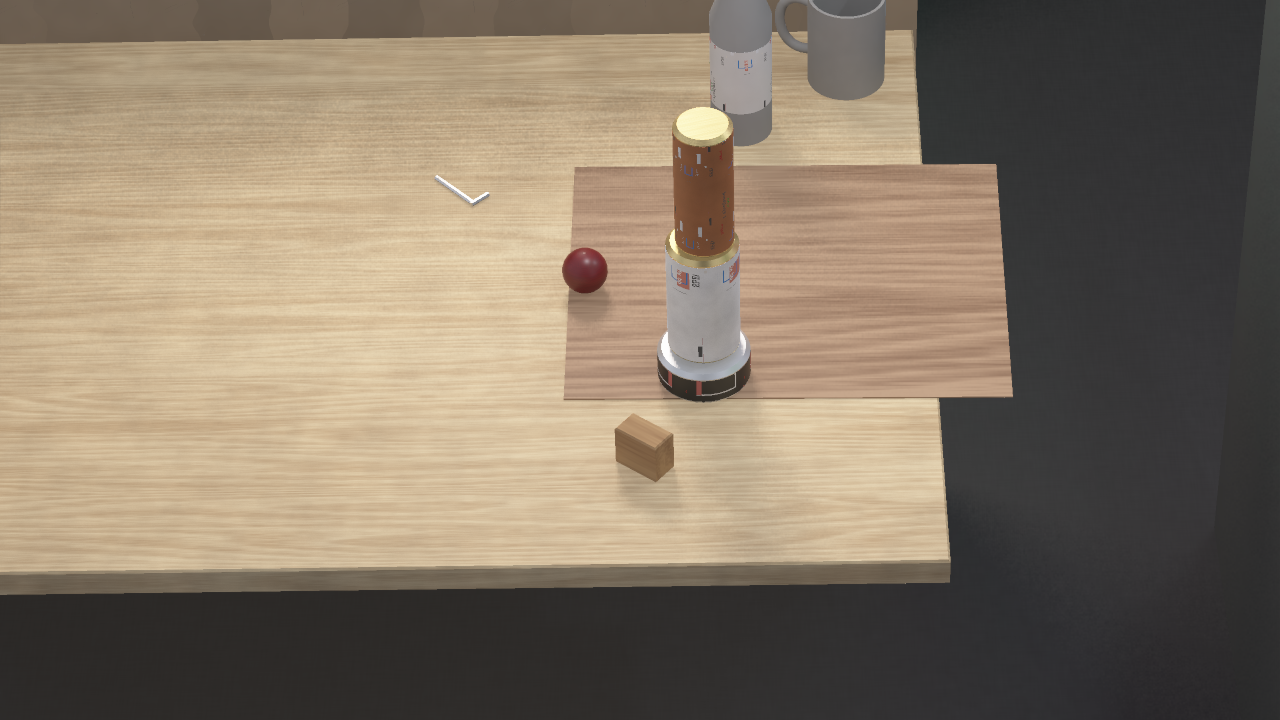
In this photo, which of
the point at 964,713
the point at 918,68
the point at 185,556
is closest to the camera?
the point at 185,556

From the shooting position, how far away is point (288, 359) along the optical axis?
376.6cm

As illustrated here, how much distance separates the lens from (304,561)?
357.1 cm

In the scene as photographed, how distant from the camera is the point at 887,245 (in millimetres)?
3862

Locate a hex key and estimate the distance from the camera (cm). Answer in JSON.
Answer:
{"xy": [462, 194], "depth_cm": 392.8}

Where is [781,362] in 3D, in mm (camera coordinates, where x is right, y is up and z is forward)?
(130, -2, 3744)

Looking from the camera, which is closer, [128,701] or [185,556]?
[185,556]

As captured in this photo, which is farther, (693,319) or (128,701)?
(128,701)

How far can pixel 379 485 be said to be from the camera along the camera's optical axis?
3639 millimetres

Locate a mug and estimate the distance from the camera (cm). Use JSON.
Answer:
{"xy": [841, 45], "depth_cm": 398.3}

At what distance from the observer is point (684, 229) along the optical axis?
359.7 cm

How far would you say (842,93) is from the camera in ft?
13.197

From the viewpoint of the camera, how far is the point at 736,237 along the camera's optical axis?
363.7 centimetres

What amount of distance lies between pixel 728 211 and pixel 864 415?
242 mm

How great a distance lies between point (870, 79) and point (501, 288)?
0.454 metres

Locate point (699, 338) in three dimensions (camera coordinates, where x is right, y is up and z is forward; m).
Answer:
(0.053, 0.019, 3.669)

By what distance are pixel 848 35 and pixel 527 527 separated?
2.195ft

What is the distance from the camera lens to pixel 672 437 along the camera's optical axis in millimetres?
3621

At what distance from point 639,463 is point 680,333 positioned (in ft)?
0.422
